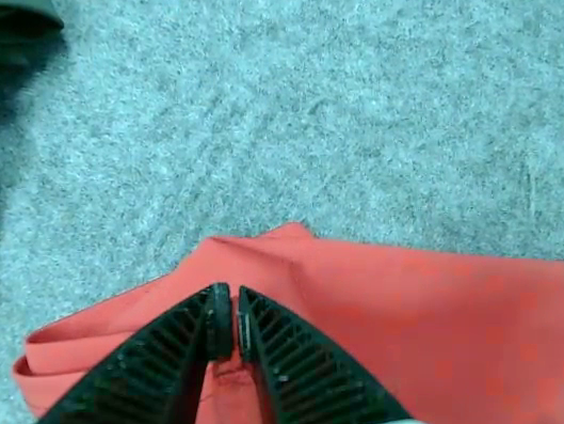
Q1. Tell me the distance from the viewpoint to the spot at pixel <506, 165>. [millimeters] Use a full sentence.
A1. The range from the camera to the spot at pixel <506, 165> is 207 mm.

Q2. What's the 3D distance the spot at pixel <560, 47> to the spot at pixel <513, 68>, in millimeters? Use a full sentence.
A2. Taking depth into account, the spot at pixel <560, 47> and the spot at pixel <513, 68> are 25 mm apart.

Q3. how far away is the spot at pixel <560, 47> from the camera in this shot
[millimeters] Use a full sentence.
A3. Measured from the camera, the spot at pixel <560, 47> is 220 mm away.

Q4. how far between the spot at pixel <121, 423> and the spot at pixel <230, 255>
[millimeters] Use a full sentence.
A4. The estimated distance from the spot at pixel <230, 255> to the spot at pixel <121, 423> is 91 mm.

